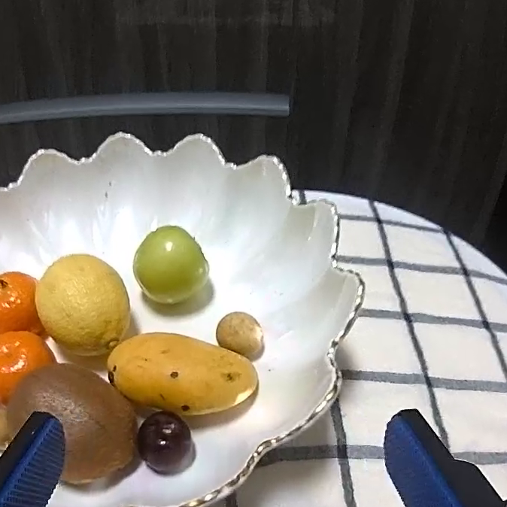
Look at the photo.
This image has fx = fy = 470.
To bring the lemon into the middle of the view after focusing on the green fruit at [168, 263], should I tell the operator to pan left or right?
left
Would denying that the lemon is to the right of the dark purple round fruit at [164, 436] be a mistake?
no
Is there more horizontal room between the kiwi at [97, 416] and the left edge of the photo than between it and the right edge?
no
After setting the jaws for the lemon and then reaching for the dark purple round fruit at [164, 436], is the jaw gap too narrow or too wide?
too wide
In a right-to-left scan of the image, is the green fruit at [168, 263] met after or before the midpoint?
after
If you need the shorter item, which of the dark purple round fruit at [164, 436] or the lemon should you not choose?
the lemon
